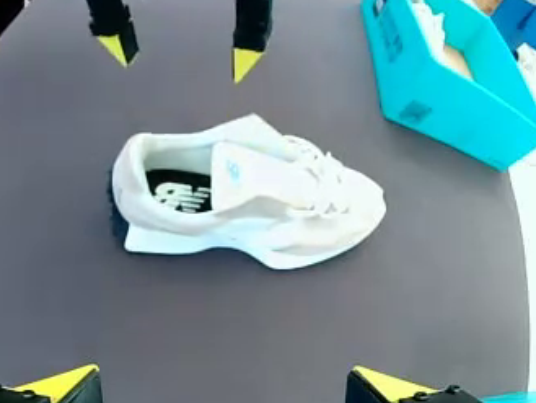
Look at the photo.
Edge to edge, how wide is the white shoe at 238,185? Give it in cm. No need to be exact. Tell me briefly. Width-wise, the white shoe at 238,185 comes in at 13 centimeters.
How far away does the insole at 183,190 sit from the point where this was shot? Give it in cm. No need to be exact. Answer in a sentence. The range from the camera to the insole at 183,190 is 33 centimeters.
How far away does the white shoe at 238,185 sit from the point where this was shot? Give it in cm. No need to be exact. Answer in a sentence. The estimated depth of the white shoe at 238,185 from the camera is 28 centimeters.
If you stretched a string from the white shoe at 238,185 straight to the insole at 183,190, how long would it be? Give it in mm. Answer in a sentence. The insole at 183,190 lies at a distance from the white shoe at 238,185 of about 71 millimeters.
